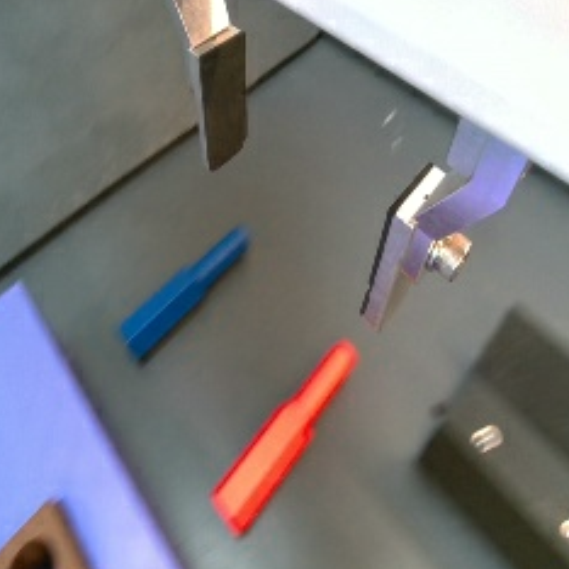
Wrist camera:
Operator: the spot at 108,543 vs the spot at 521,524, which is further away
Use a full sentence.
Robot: Comparing how far the spot at 108,543 and the spot at 521,524 are from the camera, the farther is the spot at 521,524.
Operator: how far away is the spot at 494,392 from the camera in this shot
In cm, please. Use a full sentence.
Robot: Measured from the camera, the spot at 494,392 is 23.2 centimetres away.
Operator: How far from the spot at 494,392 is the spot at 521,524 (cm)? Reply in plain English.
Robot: Straight-line distance, the spot at 521,524 to the spot at 494,392: 7.1 centimetres.
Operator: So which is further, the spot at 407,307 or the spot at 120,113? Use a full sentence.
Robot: Between the spot at 407,307 and the spot at 120,113, the one lying at greater depth is the spot at 120,113.
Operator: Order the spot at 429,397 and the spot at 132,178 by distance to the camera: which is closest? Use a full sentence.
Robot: Depth-wise, of the spot at 429,397 and the spot at 132,178, the nearer is the spot at 429,397.
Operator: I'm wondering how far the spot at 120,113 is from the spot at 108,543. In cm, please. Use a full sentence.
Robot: The distance of the spot at 108,543 from the spot at 120,113 is about 25.6 centimetres.
